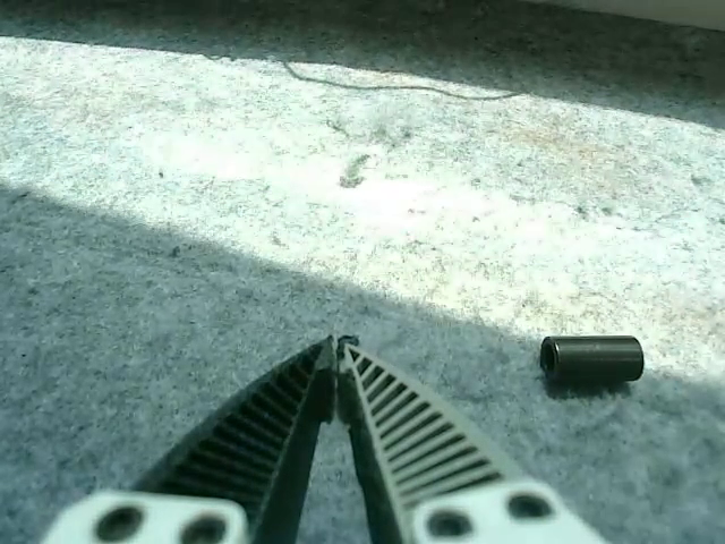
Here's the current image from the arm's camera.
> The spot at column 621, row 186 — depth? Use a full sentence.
The spot at column 621, row 186 has a depth from the camera of 27.4 centimetres.
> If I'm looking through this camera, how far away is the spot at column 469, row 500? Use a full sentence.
The image puts the spot at column 469, row 500 at a depth of 7.5 centimetres.
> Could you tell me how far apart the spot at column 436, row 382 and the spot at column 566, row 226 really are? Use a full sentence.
The straight-line distance between the spot at column 436, row 382 and the spot at column 566, row 226 is 11.2 centimetres.
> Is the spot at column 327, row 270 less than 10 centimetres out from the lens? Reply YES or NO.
NO.
